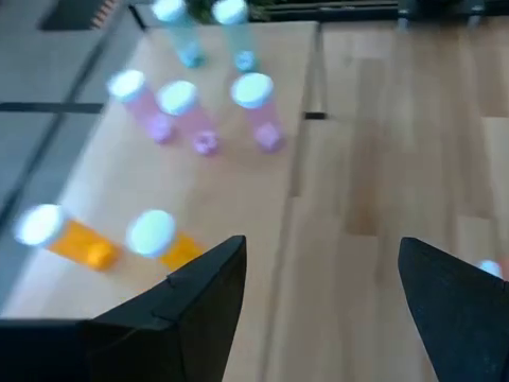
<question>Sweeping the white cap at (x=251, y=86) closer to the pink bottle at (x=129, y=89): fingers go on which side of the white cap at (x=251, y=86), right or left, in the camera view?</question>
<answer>right</answer>
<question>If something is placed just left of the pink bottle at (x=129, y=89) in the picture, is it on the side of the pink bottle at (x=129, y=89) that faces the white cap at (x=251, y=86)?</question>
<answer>no</answer>
